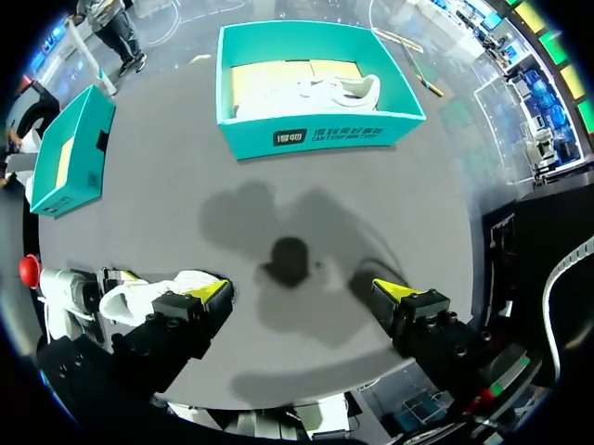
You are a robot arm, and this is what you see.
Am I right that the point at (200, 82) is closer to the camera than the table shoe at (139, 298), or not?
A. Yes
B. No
B. No
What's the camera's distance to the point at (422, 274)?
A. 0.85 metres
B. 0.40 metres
B. 0.40 metres
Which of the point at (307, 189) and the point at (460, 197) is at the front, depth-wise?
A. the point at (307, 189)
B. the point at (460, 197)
A. the point at (307, 189)
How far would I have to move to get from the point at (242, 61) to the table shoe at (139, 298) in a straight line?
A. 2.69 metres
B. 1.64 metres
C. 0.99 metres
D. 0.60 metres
D. 0.60 metres
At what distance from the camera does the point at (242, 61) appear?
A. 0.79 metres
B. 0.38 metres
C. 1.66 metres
B. 0.38 metres
